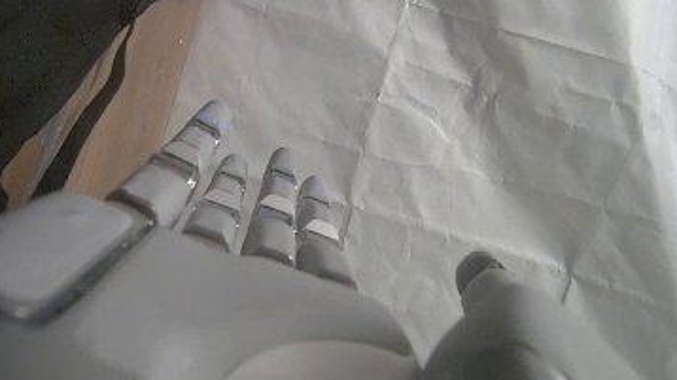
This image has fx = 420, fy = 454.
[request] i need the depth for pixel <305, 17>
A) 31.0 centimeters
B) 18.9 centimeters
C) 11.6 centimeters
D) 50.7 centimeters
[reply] D
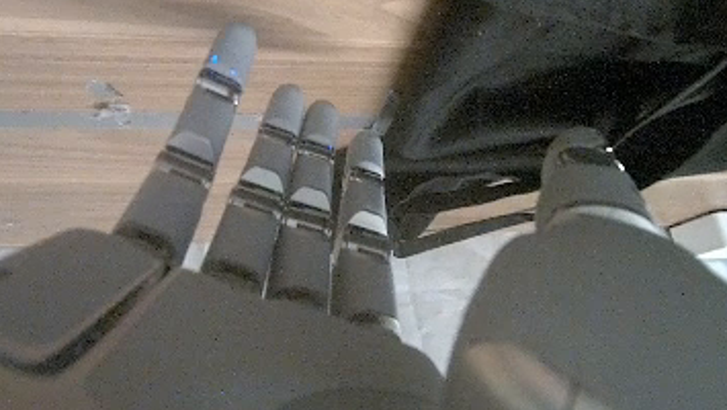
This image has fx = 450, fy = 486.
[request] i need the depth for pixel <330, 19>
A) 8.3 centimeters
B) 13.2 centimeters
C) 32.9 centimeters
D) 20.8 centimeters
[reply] D
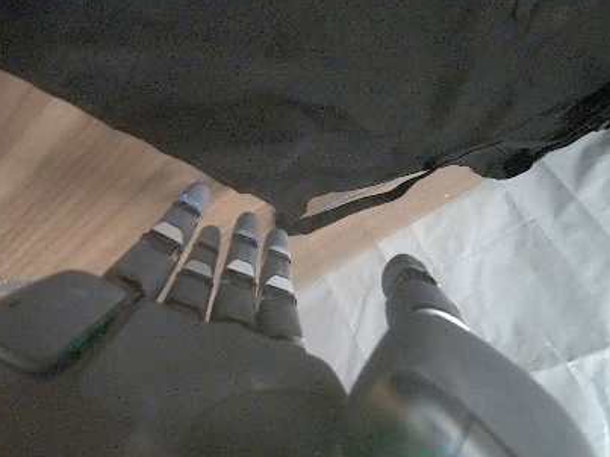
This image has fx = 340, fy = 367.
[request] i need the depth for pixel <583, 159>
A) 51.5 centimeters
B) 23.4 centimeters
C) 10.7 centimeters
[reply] A
